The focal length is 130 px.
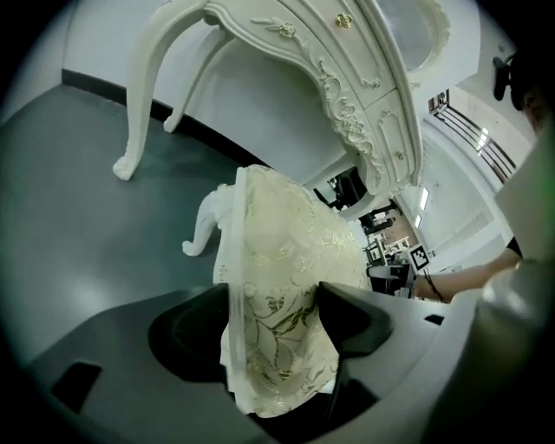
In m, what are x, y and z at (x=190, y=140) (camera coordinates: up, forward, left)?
(0.418, 0.561, 0.458)

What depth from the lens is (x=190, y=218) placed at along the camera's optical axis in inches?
17.31

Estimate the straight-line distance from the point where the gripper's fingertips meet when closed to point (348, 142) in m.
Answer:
0.378

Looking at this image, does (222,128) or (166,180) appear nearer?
(166,180)

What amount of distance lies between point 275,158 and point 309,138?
236mm

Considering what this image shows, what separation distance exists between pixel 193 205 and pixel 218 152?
0.394 metres

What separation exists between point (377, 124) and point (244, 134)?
0.621m

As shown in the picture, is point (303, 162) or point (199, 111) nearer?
point (199, 111)

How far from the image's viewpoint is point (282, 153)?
2.486 feet

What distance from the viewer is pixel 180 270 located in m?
0.347

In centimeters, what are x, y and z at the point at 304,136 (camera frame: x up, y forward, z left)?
(47.5, 66.9, -15.9)

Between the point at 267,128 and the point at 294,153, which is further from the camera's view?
the point at 294,153

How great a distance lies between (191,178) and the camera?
502mm

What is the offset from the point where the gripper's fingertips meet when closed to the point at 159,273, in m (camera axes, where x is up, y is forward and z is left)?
(-0.108, 0.189, 0.360)

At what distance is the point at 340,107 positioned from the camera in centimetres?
22.2

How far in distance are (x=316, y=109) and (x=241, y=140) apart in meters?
0.435

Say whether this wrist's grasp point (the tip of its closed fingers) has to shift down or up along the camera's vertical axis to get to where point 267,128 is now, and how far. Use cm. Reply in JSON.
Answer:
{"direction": "up", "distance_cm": 53.9}

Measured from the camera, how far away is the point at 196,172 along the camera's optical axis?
0.532 metres

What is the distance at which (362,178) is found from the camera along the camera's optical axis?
0.441 metres

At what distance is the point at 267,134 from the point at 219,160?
299 mm

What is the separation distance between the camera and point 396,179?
1.307 ft

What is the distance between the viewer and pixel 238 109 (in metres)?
0.519

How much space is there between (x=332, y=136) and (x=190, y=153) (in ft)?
2.554

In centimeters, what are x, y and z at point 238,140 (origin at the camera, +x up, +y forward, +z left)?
(44.3, 65.9, 21.3)

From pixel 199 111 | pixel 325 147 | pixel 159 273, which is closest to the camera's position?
pixel 159 273

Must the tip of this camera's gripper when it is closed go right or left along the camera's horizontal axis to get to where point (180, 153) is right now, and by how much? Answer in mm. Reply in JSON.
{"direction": "left", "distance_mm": 461}

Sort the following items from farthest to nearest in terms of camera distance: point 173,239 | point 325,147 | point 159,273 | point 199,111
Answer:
point 325,147 > point 199,111 > point 173,239 > point 159,273
